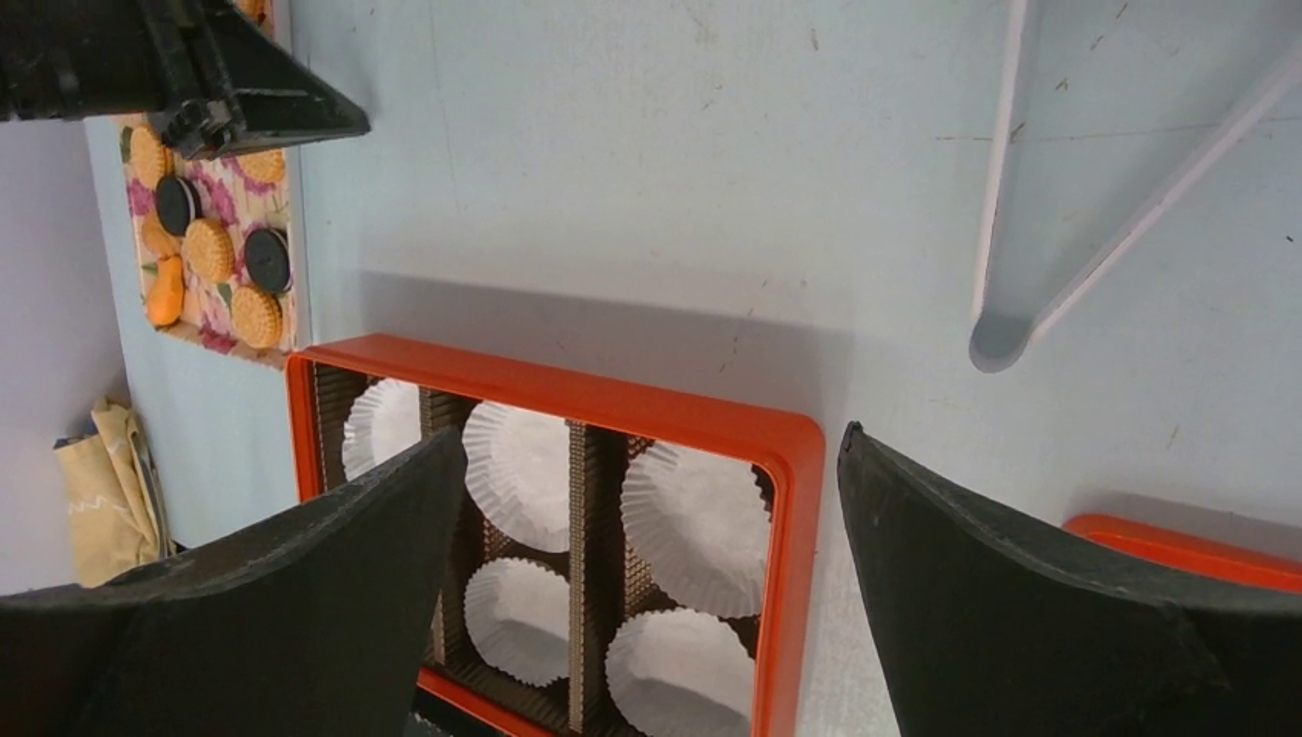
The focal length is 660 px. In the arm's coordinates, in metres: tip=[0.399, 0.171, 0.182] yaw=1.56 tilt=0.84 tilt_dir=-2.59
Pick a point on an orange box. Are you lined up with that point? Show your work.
Orange box: pixel (762, 436)
Spot straight below the gripper: (845, 339)
Gap right in the image: about -0.023 m
Gap up in the image: about -0.038 m
Image right, in the arm's axes = (cos(yaw), sin(yaw)) = (cos(1.56), sin(1.56)) = (0.011, 1.000)
Image up, in the arm's axes = (-sin(yaw), cos(yaw)) = (-1.000, 0.011)
Move = gap right * image right + gap up * image up = -0.023 * (0.011, 1.000) + (-0.038) * (-1.000, 0.011) = (0.038, -0.023) m
Target = tip + move = (0.399, 0.171) + (0.038, -0.023) = (0.437, 0.148) m
Length of the move = sqrt(0.038^2 + (-0.023)^2) = 0.044 m
Lined up (within 0.02 m)? 0.044 >= 0.02, so no
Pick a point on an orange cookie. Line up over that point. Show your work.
Orange cookie: pixel (255, 307)
Spot straight below the gripper: (845, 339)
Gap right in the image: about -0.425 m
Gap up in the image: about -0.011 m (measured in the arm's xy plane; from this camera angle, the point appears above the landing spot)
Image right, in the arm's axes = (cos(yaw), sin(yaw)) = (cos(1.56), sin(1.56)) = (0.011, 1.000)
Image up, in the arm's axes = (-sin(yaw), cos(yaw)) = (-1.000, 0.011)
Move = gap right * image right + gap up * image up = -0.425 * (0.011, 1.000) + (-0.011) * (-1.000, 0.011) = (0.006, -0.425) m
Target = tip + move = (0.399, 0.171) + (0.006, -0.425) = (0.405, -0.254) m
Length of the move = sqrt(0.006^2 + (-0.425)^2) = 0.425 m
Already lined up (within 0.02 m)? 0.425 >= 0.02, so no
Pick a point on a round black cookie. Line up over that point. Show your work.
Round black cookie: pixel (264, 246)
Spot straight below the gripper: (845, 339)
Gap right in the image: about -0.405 m
Gap up in the image: about 0.034 m
Image right, in the arm's axes = (cos(yaw), sin(yaw)) = (cos(1.56), sin(1.56)) = (0.011, 1.000)
Image up, in the arm's axes = (-sin(yaw), cos(yaw)) = (-1.000, 0.011)
Move = gap right * image right + gap up * image up = -0.405 * (0.011, 1.000) + 0.034 * (-1.000, 0.011) = (-0.038, -0.405) m
Target = tip + move = (0.399, 0.171) + (-0.038, -0.405) = (0.361, -0.234) m
Length of the move = sqrt((-0.038)^2 + (-0.405)^2) = 0.407 m
Already lined up (within 0.02 m)? 0.407 >= 0.02, so no
